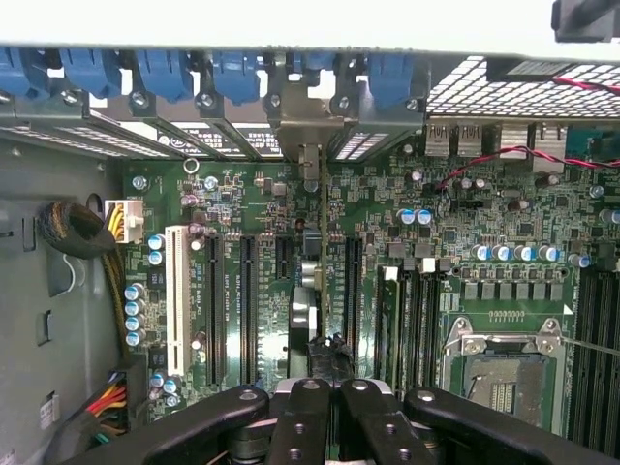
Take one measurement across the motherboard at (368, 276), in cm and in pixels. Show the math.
True size ≈ 27.5 cm
Edges: (126, 267), (581, 284)
Size in the image = sqrt((581 - 126)^2 + (284 - 267)^2) = 455 px
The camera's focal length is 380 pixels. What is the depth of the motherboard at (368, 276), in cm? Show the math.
Depth = focal length * true size / size in the image = 380 * 27.5 / 455 = 23.0 cm
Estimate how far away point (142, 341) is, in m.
0.227
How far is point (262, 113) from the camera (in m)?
0.116
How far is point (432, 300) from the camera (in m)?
0.227
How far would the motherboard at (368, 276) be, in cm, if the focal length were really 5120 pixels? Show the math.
Depth = focal length * true size / size in the image = 5120 * 27.5 / 455 = 309.5 cm
